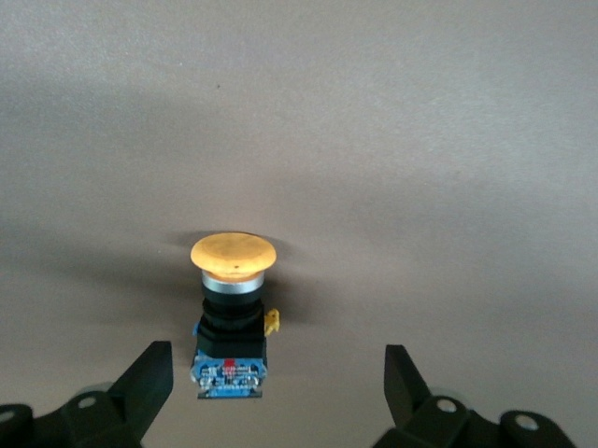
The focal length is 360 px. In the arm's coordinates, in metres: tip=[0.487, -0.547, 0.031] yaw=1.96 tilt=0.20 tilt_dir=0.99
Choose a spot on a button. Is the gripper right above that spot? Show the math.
Button: at (231, 308)
Spot straight below the gripper: (275, 323)
Error right in the image ≈ -0.020 m
Error up in the image ≈ 0.025 m
Image right, in the arm's axes = (cos(yaw), sin(yaw)) = (cos(1.96), sin(1.96)) = (-0.379, 0.925)
Image up, in the arm's axes = (-sin(yaw), cos(yaw)) = (-0.925, -0.379)
Move = error right × image right + error up × image up = -0.020 × (-0.379, 0.925) + 0.025 × (-0.925, -0.379) = (-0.016, -0.028) m
Target = tip + move = (0.487, -0.547) + (-0.016, -0.028) = (0.471, -0.575) m
Distance to move = √((-0.016)² + (-0.028)²) = 0.032 m
Lined up (within 0.02 m)? 0.032 ≥ 0.02, so no
